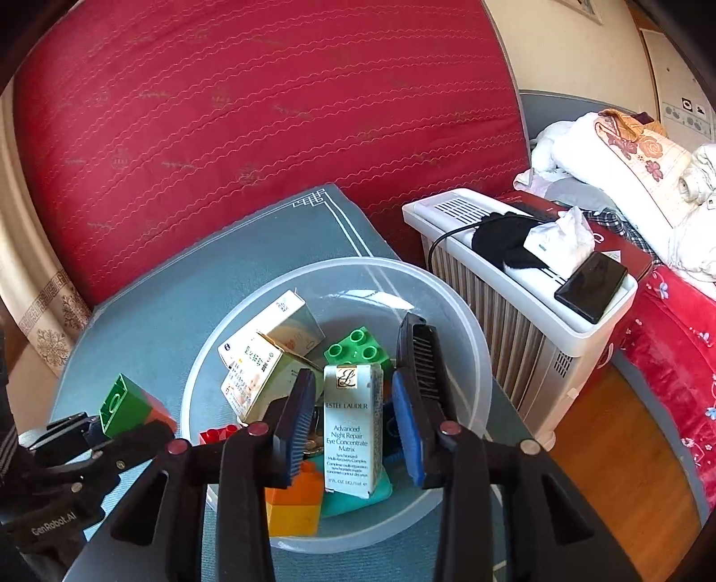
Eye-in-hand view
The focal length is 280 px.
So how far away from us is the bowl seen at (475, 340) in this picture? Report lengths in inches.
~5.9 inches
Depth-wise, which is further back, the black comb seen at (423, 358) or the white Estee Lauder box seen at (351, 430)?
The black comb
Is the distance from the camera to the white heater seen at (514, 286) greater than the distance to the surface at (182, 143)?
No
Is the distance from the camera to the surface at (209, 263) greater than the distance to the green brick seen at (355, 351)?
Yes
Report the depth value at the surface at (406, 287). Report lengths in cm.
~21.2 centimeters
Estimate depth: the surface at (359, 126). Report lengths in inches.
~23.4 inches
